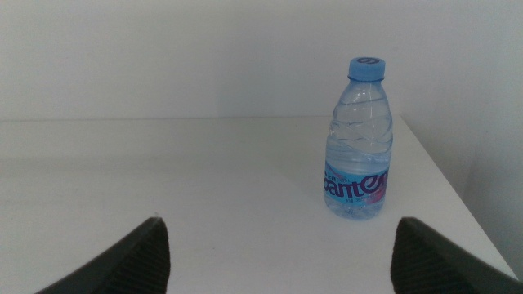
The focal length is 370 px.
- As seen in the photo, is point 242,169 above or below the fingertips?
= above
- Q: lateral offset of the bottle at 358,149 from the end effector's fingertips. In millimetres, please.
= 89 to the right
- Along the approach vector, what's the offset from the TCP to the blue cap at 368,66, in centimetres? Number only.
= 24.1
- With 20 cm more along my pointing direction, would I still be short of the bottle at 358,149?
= yes
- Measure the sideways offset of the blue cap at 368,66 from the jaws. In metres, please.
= 0.090 to the right
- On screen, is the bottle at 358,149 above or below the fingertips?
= above
